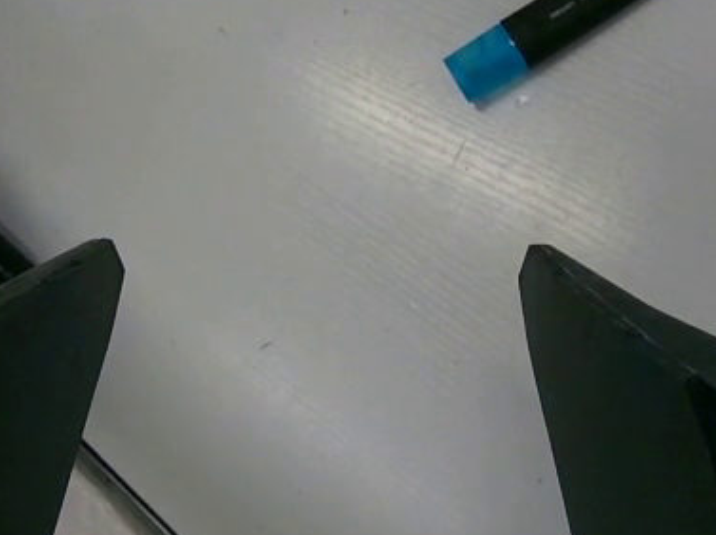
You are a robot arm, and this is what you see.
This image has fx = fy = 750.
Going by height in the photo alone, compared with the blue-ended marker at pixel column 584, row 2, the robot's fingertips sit lower.
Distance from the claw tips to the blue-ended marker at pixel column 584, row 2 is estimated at 232 mm.
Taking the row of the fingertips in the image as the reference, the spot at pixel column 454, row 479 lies below it.
